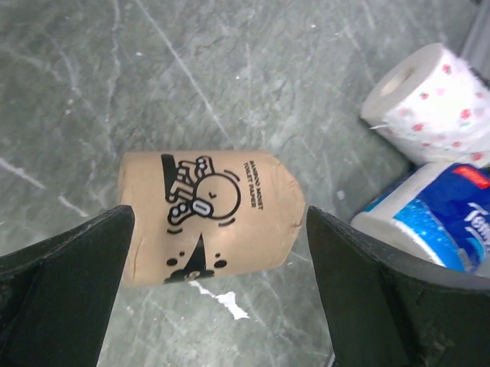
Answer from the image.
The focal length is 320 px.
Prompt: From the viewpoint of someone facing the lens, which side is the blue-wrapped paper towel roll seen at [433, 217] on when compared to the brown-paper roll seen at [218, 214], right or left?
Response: left

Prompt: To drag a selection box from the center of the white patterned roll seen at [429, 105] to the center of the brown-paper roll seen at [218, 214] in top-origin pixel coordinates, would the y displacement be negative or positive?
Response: positive

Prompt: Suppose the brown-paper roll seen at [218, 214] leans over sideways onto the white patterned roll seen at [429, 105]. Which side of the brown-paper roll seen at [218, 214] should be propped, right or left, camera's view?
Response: right

